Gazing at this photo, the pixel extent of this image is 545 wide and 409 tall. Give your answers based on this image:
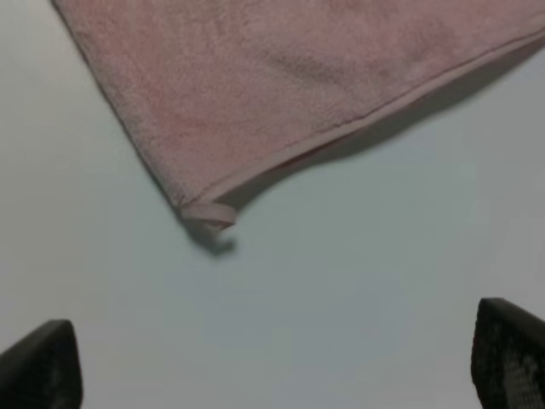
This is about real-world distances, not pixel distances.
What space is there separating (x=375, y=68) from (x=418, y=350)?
16.7 centimetres

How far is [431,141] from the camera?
0.321 m

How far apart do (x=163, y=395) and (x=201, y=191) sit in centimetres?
11.2

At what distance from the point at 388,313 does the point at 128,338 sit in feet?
0.488

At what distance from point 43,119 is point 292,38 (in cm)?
13.8

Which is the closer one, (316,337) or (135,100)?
(135,100)

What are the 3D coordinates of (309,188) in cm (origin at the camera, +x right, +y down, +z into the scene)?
(2.0, -0.9, 30.1)

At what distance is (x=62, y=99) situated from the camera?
0.273 meters

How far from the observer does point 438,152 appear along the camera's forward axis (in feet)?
1.054

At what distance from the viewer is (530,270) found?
0.333 m

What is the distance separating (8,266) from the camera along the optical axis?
26.4cm

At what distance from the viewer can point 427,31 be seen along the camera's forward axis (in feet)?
0.961

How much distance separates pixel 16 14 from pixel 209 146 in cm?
11.9

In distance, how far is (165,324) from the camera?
27.9cm

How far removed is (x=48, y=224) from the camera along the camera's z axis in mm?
269

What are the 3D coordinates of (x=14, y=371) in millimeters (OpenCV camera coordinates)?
(-42, 27, 84)

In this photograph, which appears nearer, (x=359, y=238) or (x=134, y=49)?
(x=134, y=49)

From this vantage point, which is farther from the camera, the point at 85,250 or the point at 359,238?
the point at 359,238

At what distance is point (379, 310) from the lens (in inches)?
12.09

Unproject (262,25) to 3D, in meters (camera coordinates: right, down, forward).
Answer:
(-0.006, -0.097, 0.283)

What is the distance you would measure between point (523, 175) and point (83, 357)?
0.283m
